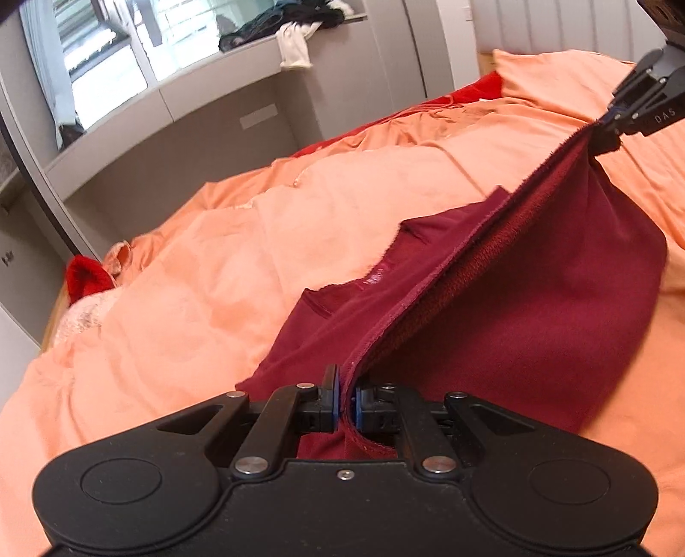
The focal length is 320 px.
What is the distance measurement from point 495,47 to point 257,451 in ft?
5.616

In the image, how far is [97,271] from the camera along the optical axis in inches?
31.25

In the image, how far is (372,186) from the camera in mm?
507

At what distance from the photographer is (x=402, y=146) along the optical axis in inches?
24.78

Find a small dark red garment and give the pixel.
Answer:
[535,283]

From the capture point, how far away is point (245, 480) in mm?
54

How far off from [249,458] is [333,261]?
367mm

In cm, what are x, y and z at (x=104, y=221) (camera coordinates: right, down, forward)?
(-145.4, -43.0, 149.4)

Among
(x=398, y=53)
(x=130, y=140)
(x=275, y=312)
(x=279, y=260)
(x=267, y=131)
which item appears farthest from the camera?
(x=267, y=131)

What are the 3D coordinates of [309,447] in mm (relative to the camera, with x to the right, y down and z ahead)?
(-30, 134, 252)

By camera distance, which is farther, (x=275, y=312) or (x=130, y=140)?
(x=130, y=140)

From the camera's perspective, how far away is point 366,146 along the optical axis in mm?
970

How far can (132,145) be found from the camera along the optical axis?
1135 millimetres

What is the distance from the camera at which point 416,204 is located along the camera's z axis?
0.449 meters

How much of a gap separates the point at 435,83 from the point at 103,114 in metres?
2.221

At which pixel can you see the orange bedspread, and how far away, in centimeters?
(214, 266), 46.5 centimeters

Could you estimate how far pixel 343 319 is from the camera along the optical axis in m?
0.336

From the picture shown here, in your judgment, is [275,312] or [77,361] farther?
[77,361]

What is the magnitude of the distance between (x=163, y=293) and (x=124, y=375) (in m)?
0.153
